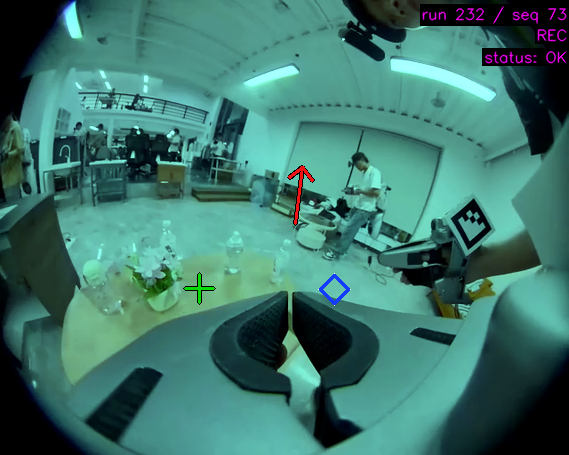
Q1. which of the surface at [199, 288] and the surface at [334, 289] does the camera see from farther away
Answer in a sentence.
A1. Between the surface at [199, 288] and the surface at [334, 289], the greater distance from the camera belongs to the surface at [334, 289].

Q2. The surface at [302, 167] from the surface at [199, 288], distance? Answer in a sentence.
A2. The distance of the surface at [302, 167] from the surface at [199, 288] is about 11.5ft.

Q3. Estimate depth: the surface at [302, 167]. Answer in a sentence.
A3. In camera coordinates, the surface at [302, 167] has a depth of 11.1ft.

